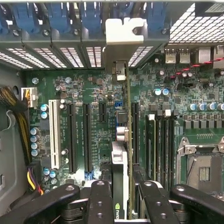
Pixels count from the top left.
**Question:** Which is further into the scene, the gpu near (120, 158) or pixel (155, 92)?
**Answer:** Pixel (155, 92)

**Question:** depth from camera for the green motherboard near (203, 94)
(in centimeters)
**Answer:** ~24.6 cm

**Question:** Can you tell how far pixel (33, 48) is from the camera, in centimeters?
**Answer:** ~13.9 cm

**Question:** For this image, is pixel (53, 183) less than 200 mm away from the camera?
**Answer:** No

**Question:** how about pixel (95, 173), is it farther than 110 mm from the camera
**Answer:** Yes

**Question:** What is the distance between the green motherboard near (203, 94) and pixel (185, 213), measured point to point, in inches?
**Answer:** ~7.5 in

